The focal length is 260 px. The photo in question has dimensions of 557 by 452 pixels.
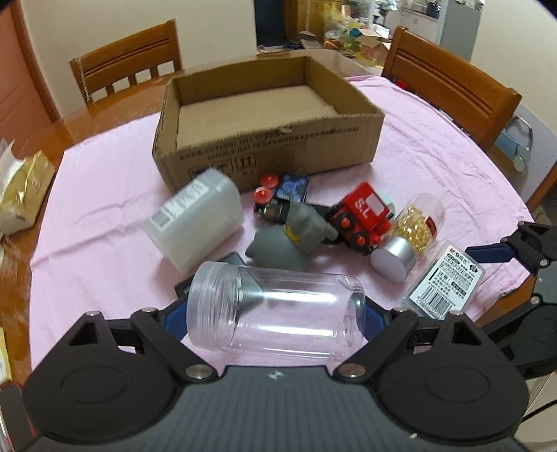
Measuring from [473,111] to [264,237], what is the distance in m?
0.54

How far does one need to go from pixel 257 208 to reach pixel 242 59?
537 millimetres

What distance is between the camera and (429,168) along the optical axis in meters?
0.31

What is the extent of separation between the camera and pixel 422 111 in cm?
40.4

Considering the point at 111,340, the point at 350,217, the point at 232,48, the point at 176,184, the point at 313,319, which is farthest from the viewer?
the point at 232,48

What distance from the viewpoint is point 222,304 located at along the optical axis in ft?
0.40

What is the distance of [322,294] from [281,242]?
0.09 metres

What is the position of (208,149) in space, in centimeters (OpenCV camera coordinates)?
(-6.3, -7.9, 22.9)

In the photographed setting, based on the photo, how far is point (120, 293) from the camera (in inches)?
8.73

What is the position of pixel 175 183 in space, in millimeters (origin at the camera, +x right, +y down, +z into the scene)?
(-102, -52, 248)

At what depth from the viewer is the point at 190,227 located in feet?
0.67

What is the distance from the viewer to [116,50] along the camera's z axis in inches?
22.65

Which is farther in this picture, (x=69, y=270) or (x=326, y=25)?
(x=326, y=25)

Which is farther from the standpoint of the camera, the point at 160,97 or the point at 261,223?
the point at 160,97

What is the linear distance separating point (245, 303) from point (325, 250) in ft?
0.46

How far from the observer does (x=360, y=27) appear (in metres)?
2.61

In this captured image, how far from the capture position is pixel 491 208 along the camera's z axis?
273mm

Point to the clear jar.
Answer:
[275, 309]
